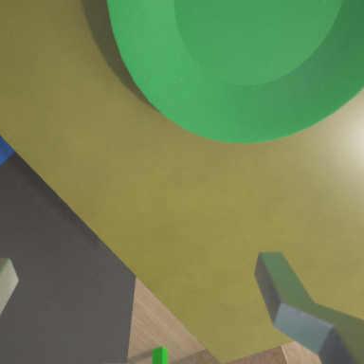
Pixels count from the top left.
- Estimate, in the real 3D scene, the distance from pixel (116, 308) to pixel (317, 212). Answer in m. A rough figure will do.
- Around 0.56m.
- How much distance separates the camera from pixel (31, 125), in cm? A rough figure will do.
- I'd estimate 28cm.
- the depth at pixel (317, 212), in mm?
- 355mm.
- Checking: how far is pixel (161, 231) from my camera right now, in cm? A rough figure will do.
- Looks like 36cm.
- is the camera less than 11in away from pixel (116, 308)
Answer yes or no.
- no
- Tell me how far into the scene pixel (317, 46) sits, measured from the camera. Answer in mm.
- Approximately 254mm.
